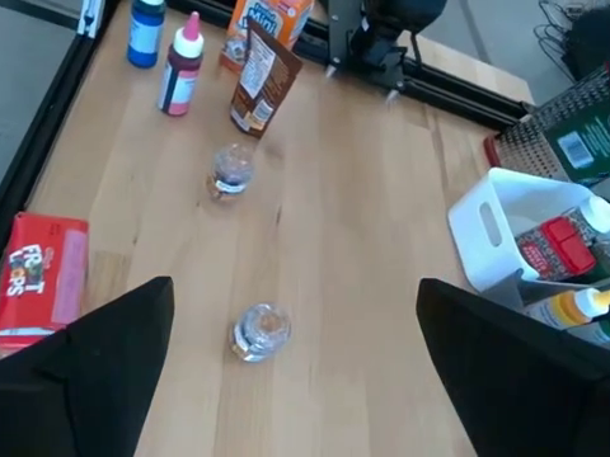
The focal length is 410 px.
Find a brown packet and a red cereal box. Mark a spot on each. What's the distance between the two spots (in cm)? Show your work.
Brown packet: at (272, 65), depth ≈ 42.0 cm
Red cereal box: at (47, 249), depth ≈ 22.6 cm
Offset across the image ≈ 22.0 cm
Depth offset = 42.0 - 22.6 = 19.4 cm
Straight-line distance = √(offset across the image² + depth offset²) = √(22.0² + 19.4²) = 29.3 cm
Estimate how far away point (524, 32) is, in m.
3.134
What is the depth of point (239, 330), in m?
0.341
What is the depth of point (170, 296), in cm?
10.7
